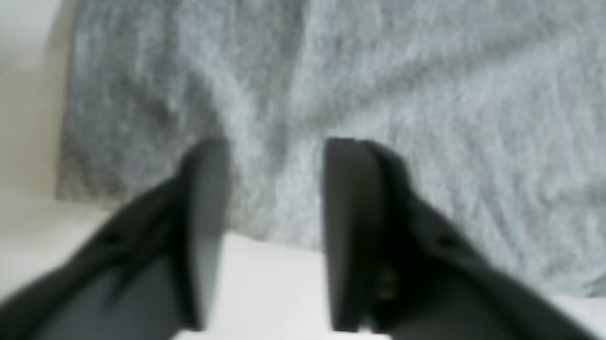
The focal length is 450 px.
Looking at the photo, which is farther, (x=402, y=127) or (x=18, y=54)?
(x=402, y=127)

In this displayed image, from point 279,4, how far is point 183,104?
5.3 cm

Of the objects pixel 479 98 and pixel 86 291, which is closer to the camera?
pixel 86 291

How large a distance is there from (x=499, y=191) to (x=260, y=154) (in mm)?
114

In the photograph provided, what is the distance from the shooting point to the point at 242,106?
15.0 centimetres

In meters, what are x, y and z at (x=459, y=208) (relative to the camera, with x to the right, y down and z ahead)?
(0.065, 0.016, 0.189)

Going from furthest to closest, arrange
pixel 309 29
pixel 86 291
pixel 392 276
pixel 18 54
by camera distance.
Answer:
pixel 309 29 → pixel 18 54 → pixel 392 276 → pixel 86 291

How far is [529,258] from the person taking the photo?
0.203 meters

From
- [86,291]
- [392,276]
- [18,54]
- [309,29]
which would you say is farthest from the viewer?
[309,29]

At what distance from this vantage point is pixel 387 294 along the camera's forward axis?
0.090m

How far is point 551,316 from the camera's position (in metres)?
0.065

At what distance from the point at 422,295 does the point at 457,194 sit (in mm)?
116

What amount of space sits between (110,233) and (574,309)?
23.0 centimetres

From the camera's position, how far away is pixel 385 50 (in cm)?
18.3

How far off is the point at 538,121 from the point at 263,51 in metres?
0.144

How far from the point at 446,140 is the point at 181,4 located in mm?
116

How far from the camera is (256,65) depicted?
15.5 centimetres

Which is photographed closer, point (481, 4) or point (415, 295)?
point (415, 295)

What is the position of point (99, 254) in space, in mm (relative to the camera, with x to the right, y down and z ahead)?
(-35, 14, 74)

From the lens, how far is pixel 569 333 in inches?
2.43

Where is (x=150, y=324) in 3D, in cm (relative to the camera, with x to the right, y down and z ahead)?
(-2.9, 3.0, 8.3)

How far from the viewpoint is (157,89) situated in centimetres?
13.7

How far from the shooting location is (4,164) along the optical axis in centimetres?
11.7
